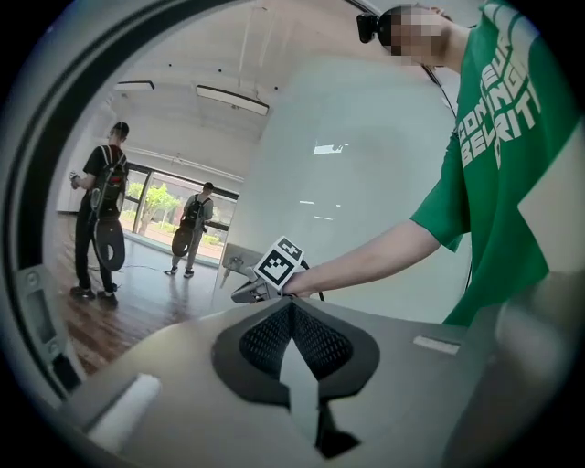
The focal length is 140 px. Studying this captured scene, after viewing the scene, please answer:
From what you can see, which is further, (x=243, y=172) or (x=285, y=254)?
(x=243, y=172)

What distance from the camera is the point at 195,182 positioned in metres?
2.886

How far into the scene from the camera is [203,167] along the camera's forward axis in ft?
8.648

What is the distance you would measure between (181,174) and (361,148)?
11.991ft

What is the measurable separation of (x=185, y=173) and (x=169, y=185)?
0.622m

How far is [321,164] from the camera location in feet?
2.632

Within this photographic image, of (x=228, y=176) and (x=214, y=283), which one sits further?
(x=228, y=176)

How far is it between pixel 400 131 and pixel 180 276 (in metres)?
3.156

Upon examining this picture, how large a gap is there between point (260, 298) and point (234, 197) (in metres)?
3.288

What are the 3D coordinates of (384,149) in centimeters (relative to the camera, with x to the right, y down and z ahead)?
(52.2, -46.7, 63.6)

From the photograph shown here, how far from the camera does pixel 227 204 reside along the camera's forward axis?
3.122 m

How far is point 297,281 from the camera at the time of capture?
262 millimetres

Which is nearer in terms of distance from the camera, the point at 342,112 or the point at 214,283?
the point at 342,112

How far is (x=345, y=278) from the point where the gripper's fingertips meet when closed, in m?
0.162

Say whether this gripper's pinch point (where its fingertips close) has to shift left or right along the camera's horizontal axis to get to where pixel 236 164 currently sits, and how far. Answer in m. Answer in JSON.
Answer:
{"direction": "left", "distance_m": 1.306}

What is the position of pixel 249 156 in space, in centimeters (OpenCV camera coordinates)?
(-100.6, -175.5, 294.9)

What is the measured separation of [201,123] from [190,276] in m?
3.350

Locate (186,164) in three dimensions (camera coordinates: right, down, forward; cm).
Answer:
(-249.7, -155.2, 257.8)

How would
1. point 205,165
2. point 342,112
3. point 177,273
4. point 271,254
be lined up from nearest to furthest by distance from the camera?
point 271,254 → point 342,112 → point 177,273 → point 205,165

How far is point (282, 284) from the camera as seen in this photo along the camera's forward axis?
257mm

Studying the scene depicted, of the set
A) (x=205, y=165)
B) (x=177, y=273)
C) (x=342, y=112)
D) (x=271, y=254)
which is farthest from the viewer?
(x=205, y=165)

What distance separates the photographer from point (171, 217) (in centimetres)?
277.6

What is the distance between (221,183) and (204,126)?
1463 millimetres

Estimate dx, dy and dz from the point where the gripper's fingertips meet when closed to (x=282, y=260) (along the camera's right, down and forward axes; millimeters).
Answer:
(-27, 3, 157)

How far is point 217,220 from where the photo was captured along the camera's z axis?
3067 millimetres

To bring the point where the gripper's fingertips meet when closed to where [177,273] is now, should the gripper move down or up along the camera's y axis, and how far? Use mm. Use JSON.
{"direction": "down", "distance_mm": 693}

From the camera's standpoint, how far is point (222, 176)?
9.674 ft
